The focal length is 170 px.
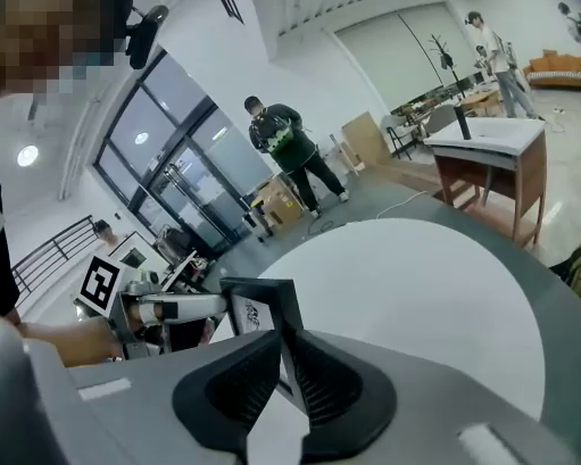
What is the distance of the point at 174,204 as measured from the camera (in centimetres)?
370.3

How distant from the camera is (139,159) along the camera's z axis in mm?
3177

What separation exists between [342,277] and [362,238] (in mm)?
87

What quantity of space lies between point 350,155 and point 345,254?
3153mm

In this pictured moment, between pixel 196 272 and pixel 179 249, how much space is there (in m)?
0.682

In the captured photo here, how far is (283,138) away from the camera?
160.9cm

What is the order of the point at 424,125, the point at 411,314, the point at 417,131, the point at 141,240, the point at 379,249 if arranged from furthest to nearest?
the point at 417,131 > the point at 424,125 > the point at 141,240 > the point at 379,249 > the point at 411,314

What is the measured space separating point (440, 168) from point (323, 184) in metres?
1.899

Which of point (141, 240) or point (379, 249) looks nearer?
point (379, 249)

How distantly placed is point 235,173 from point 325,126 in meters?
1.978

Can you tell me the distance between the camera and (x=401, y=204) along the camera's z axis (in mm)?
1334

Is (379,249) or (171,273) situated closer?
(379,249)

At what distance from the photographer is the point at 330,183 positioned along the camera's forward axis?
2.074m

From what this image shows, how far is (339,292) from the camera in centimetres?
26.7

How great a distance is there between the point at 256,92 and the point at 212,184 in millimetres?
2036

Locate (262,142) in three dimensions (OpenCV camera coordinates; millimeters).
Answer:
(-294, -949, 1708)

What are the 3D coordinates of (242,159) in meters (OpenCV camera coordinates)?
(-0.963, -1.493, 3.332)

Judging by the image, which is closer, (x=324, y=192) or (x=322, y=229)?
(x=322, y=229)

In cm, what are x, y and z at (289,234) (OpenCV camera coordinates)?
(-1.7, 3.4, 251.6)

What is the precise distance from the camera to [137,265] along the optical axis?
3.520ft

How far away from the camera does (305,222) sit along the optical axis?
247.8 centimetres

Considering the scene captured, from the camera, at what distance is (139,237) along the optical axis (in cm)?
115.1

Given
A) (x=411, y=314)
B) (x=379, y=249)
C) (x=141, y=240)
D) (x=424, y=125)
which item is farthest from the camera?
(x=424, y=125)
